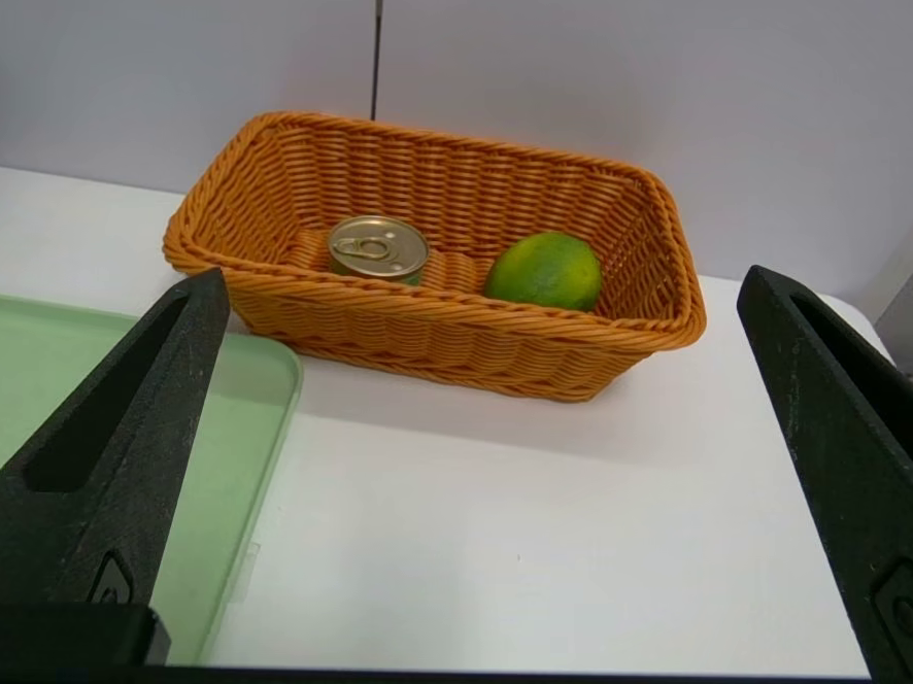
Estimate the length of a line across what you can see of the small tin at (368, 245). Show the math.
True span ≈ 6.6 cm
Edge pixels: (327, 239), (427, 255)
Apparent span = √((427 - 327)² + (255 - 239)²) = 101 px
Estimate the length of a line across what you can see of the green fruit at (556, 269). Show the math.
True span ≈ 6.7 cm
Edge pixels: (494, 261), (601, 276)
Apparent span = √((601 - 494)² + (276 - 261)²) = 108 px
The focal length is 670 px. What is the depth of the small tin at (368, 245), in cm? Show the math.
Distance = focal length × true span / apparent span = 670 × 6.6 / 101 = 43.8 cm
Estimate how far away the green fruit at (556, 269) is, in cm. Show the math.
Distance = focal length × true span / apparent span = 670 × 6.7 / 108 = 41.6 cm
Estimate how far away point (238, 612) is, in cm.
30.2
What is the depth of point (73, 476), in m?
0.084
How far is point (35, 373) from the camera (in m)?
0.399
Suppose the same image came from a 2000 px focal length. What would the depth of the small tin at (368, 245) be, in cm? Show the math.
Distance = focal length × true span / apparent span = 2000 × 6.6 / 101 = 130.7 cm
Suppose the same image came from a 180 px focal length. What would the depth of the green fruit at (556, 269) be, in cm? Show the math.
Distance = focal length × true span / apparent span = 180 × 6.7 / 108 = 11.2 cm
